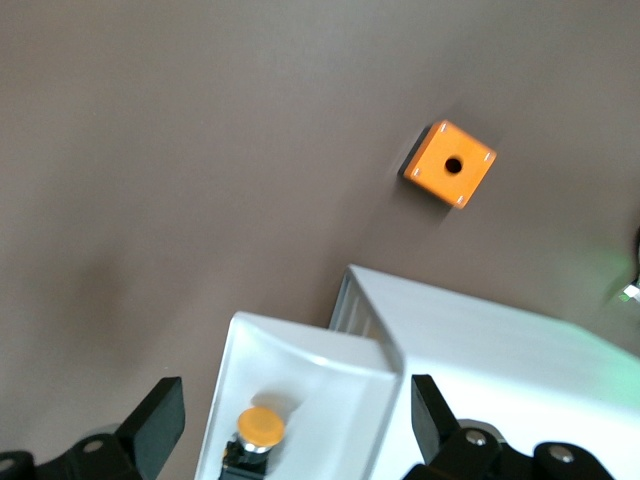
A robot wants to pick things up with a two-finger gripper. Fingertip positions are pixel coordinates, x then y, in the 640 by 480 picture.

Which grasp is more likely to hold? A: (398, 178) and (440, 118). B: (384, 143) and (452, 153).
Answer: A

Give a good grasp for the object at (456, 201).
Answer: [[402, 183], [438, 117]]

